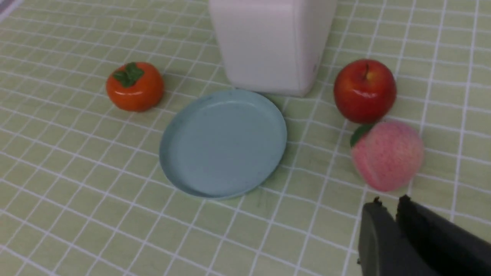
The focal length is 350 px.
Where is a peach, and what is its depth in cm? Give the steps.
Position in the image: (388, 147)
Edges: (382, 122), (394, 190)
Size in pixels = sqrt((394 - 382)**2 + (190 - 122)**2) = 69 px
Physical size ~ 8.0 cm
Distance from the camera = focal length * physical size / size in pixels = 350 * 8.0 / 69 = 40.6 cm
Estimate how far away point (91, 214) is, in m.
0.490
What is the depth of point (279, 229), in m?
0.423
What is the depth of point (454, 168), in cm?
42.6
